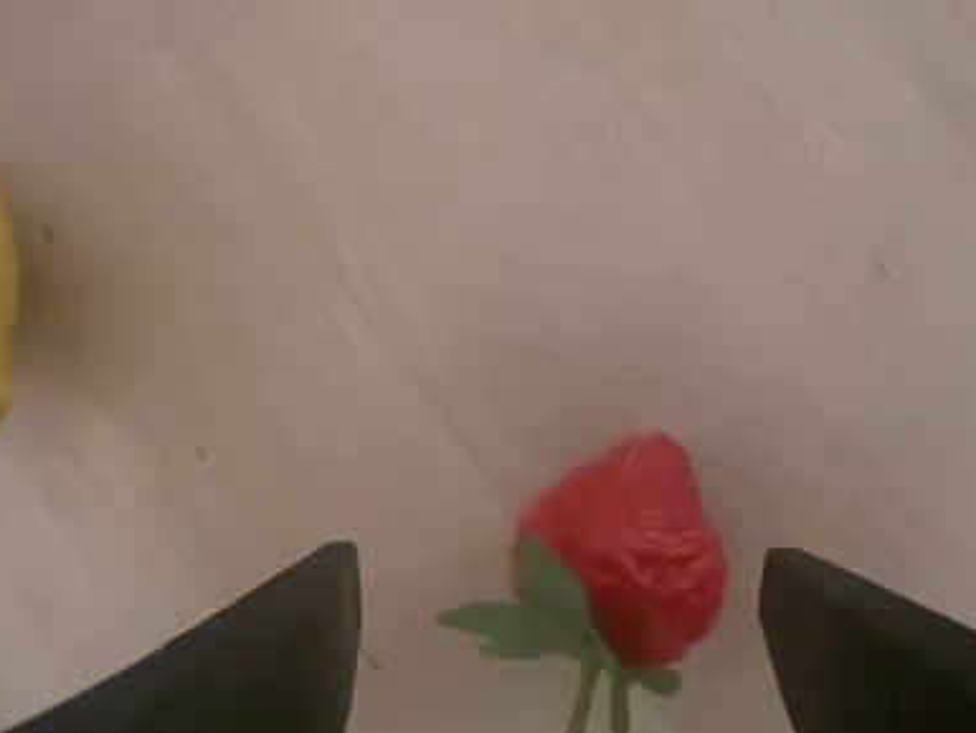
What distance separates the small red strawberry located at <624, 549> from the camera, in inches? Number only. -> 4.4
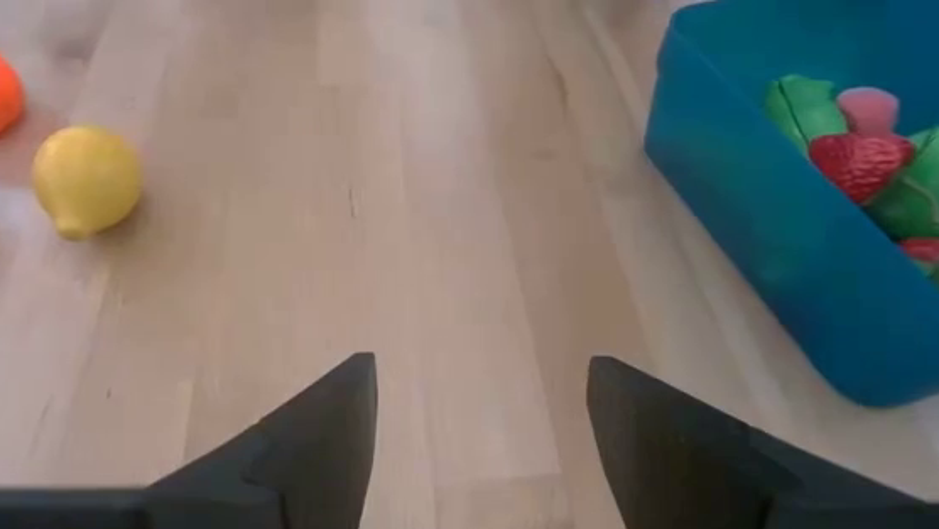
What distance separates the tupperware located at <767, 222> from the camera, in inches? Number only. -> 8.8
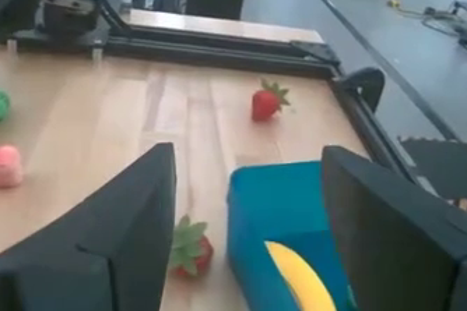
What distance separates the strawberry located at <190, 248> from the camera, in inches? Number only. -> 12.2
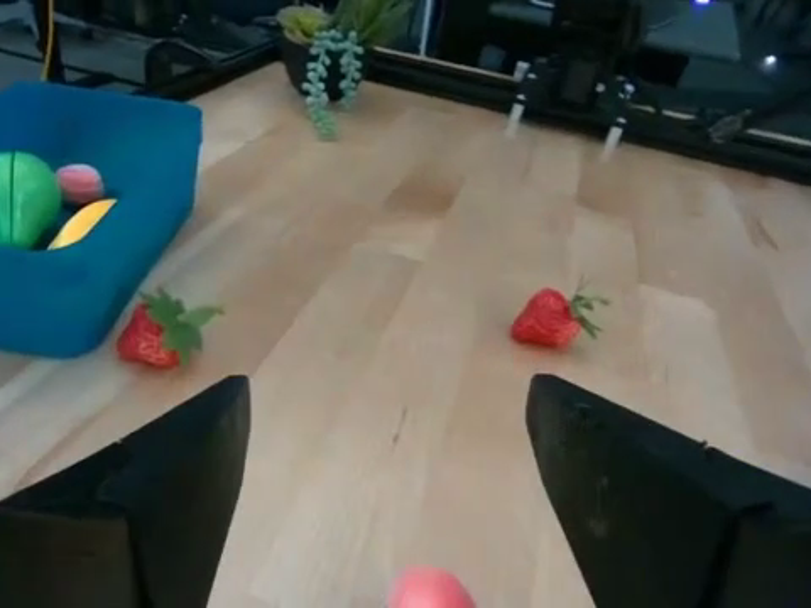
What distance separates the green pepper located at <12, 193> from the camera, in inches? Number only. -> 11.7
